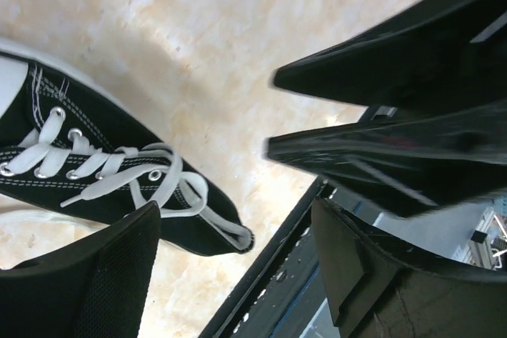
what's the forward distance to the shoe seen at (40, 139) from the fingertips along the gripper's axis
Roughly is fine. ~4 centimeters
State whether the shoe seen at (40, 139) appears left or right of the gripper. left
